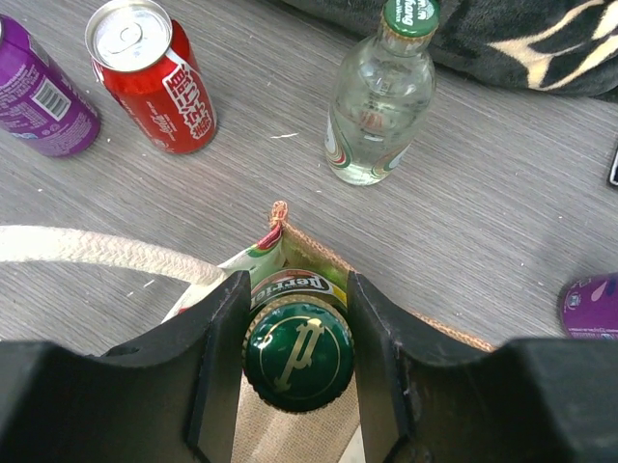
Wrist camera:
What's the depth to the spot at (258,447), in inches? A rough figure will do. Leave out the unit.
11
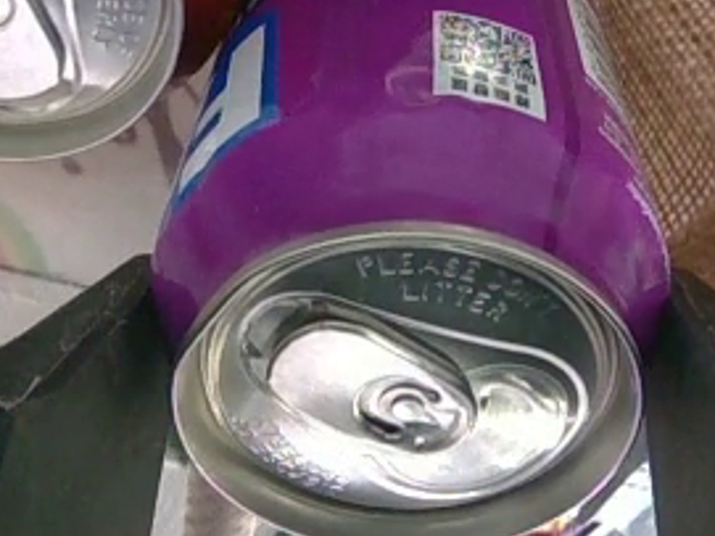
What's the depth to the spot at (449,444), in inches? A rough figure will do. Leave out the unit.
5
